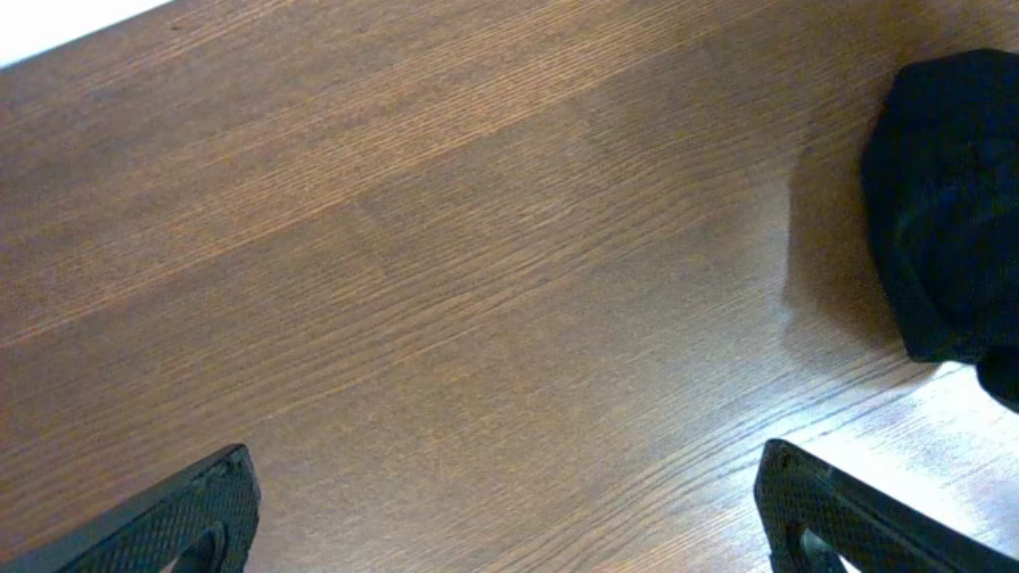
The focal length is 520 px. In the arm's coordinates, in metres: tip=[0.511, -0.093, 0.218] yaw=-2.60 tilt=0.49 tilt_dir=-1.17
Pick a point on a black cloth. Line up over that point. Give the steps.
Black cloth: at (940, 166)
Spot straight below the gripper: (481, 352)
Error right in the picture ≈ 0.266 m
Error up in the picture ≈ 0.115 m
Picture right, in the arm's axes = (cos(yaw), sin(yaw)) = (cos(-2.60), sin(-2.60)) = (-0.857, -0.516)
Picture up, in the arm's axes = (-sin(yaw), cos(yaw)) = (0.516, -0.857)
Move = error right × picture right + error up × picture up = 0.266 × (-0.857, -0.516) + 0.115 × (0.516, -0.857) = (-0.169, -0.236) m
Target = tip + move = (0.511, -0.093) + (-0.169, -0.236) = (0.342, -0.329) m
Length of the move = √((-0.169)² + (-0.236)²) = 0.290 m
Already lined up (within 0.02 m)? 0.290 ≥ 0.02, so no
